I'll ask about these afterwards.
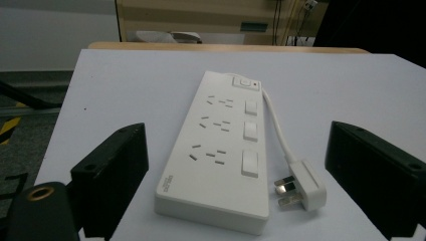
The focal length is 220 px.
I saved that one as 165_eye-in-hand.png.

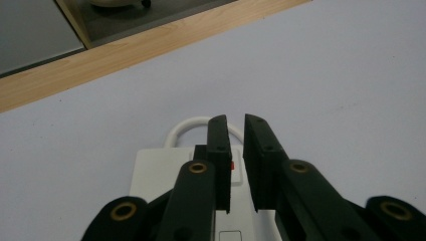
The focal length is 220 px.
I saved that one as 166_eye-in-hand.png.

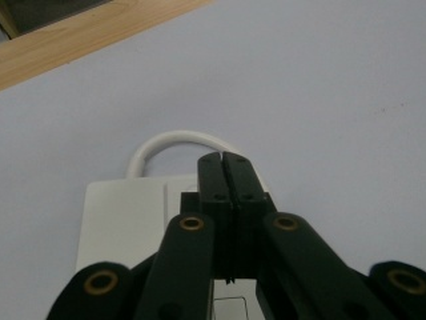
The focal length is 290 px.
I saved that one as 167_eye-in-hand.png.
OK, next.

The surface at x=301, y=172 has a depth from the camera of 183 millimeters.
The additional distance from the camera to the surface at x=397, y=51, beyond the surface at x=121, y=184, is 85 millimeters.
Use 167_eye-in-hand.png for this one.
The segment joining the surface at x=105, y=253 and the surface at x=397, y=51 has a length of 255 millimeters.
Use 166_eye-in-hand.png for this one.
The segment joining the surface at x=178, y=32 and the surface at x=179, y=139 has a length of 203 millimeters.
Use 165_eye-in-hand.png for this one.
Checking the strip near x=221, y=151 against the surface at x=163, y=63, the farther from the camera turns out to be the surface at x=163, y=63.
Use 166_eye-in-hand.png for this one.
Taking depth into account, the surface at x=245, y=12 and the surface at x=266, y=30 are 83 millimeters apart.
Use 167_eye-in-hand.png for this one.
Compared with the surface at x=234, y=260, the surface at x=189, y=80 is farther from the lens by 142 millimeters.
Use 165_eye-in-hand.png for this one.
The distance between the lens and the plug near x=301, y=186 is 177 millimeters.
